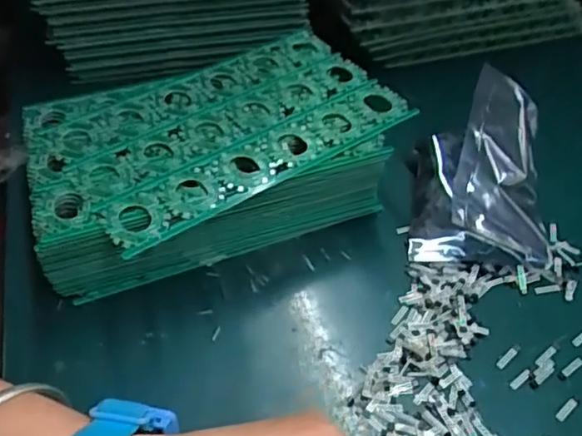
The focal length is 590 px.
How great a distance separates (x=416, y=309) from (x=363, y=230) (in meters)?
0.069

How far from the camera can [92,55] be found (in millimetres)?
484

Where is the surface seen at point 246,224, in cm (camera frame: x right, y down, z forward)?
(-2.7, 0.4, 36.1)

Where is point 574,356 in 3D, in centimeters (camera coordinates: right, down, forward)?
(15.6, 7.6, 32.6)

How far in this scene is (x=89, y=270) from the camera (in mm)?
339

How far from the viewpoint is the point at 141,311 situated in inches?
13.65

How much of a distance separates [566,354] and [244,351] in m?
0.178

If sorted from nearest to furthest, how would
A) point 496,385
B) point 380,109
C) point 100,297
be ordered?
1. point 496,385
2. point 100,297
3. point 380,109

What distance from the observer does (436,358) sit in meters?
0.322

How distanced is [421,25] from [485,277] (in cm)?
24.2

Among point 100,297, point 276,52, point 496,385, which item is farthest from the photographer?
point 276,52

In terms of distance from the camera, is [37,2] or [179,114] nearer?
[179,114]

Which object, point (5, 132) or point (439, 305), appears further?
point (5, 132)

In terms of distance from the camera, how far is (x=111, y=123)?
0.368 m

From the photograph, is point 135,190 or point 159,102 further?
point 159,102

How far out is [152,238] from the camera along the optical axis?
0.992 feet

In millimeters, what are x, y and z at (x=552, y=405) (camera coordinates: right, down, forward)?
(136, 97, 307)

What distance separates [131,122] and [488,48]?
33.9cm

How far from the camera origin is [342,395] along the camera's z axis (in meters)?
0.312

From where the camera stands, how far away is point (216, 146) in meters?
0.355

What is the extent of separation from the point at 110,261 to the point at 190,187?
63 mm

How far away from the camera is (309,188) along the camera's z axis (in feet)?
1.171

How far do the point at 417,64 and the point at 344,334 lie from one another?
0.290 m
